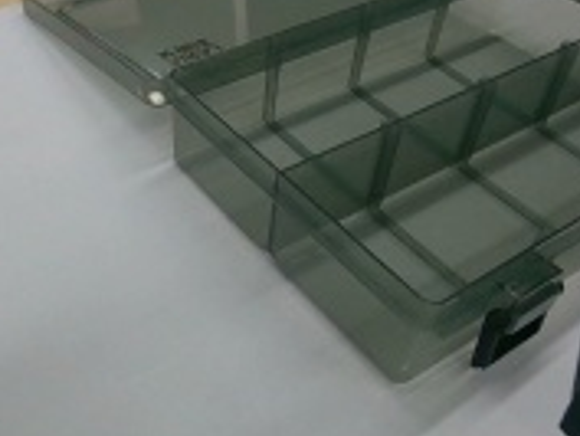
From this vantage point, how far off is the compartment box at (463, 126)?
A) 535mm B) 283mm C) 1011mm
B) 283mm
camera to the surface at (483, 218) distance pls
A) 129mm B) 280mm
B) 280mm
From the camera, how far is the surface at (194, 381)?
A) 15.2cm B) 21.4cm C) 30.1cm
B) 21.4cm
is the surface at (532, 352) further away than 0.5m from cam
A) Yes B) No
B) No
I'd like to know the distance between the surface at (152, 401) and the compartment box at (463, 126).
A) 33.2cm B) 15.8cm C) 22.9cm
B) 15.8cm
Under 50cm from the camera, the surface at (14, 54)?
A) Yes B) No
A) Yes
